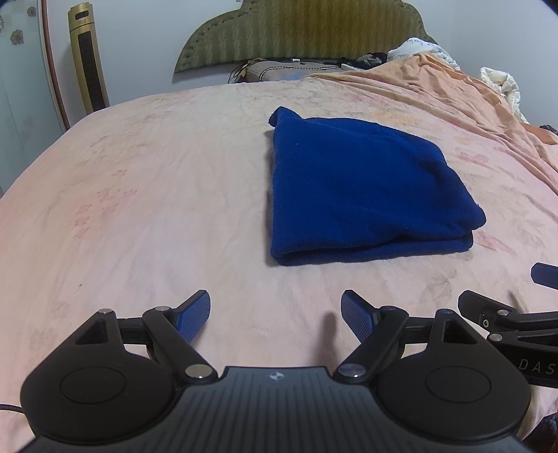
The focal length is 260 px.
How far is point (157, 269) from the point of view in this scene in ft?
0.652

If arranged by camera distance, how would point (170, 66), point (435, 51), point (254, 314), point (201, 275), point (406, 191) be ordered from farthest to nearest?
point (170, 66)
point (435, 51)
point (406, 191)
point (201, 275)
point (254, 314)

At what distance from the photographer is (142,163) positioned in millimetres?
328

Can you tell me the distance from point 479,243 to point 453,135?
0.318 meters

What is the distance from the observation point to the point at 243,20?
1076 millimetres

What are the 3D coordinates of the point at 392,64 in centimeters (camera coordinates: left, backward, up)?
(-41.7, -71.1, 58.7)

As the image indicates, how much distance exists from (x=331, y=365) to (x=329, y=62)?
1.581 meters

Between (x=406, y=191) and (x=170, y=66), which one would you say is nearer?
(x=406, y=191)

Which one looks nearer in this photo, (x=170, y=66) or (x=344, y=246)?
(x=344, y=246)

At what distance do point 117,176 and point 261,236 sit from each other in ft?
0.779

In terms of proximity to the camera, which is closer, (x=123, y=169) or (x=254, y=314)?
(x=254, y=314)

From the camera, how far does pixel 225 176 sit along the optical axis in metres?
0.298

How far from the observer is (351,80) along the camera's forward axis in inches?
25.17

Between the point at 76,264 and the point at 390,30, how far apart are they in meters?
2.090

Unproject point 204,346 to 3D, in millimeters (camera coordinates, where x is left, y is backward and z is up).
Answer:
(46, -153, -76)

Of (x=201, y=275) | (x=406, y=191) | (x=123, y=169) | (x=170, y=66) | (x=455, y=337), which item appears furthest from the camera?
(x=170, y=66)

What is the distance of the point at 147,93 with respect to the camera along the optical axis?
121.0 centimetres

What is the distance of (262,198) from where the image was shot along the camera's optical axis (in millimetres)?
265

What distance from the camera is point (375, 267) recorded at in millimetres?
200

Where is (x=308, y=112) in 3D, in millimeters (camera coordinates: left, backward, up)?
(-65, -460, 226)

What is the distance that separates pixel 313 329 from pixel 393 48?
6.726 feet

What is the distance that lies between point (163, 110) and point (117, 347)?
580mm

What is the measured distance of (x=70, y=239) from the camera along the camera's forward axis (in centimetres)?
22.0
